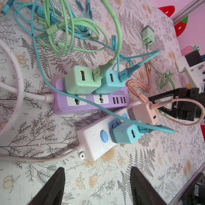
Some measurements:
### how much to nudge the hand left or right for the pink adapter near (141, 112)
right by 8.6 cm

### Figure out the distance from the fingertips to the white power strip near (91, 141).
9.4 cm

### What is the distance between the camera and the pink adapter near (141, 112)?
22.2 cm

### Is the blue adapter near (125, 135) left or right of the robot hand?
right

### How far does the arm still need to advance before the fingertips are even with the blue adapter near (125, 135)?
8.0 cm

